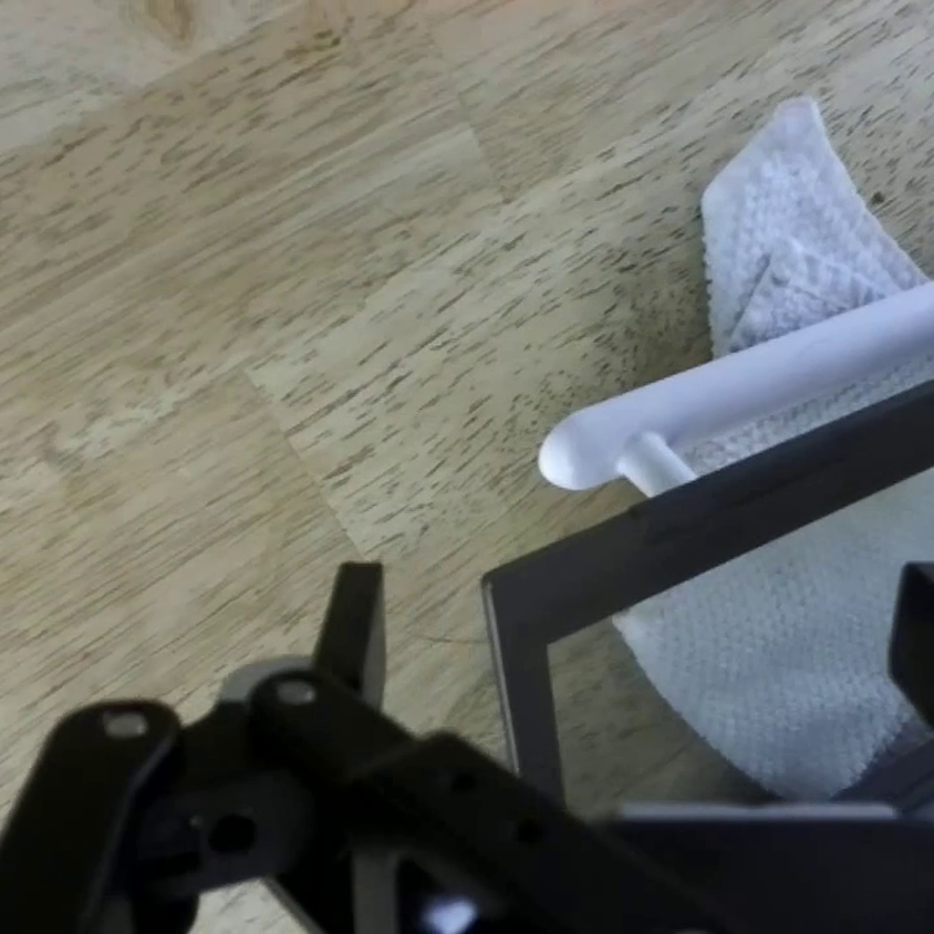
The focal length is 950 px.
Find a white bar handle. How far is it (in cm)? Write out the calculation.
Position in the image: (807, 361)
Edge pixels: (798, 330), (822, 396)
Size in the image = √((822 - 798)² + (396 - 330)²) = 70 px
Actual size ≈ 2.1 cm
Distance from the camera = focal length · actual size / size in the image = 950 · 2.1 / 70 = 28.5 cm
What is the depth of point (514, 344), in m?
0.258
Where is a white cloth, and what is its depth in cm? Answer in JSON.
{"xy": [768, 221], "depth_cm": 26.9}
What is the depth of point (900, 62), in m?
0.290
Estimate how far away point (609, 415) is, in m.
0.242
